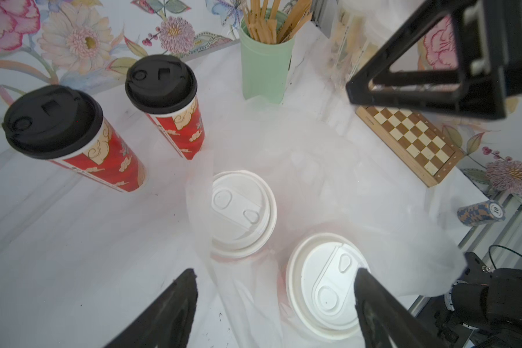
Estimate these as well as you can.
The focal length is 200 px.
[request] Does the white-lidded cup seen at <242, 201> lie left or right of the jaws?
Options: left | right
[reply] left
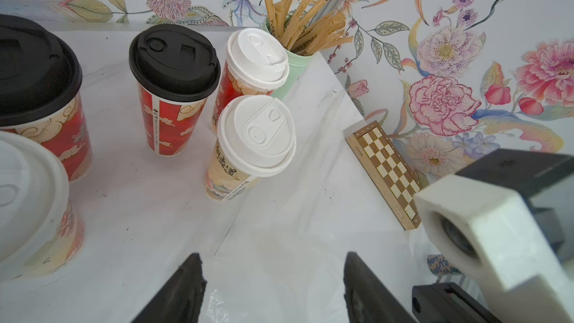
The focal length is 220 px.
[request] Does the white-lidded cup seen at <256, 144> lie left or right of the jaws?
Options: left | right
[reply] left
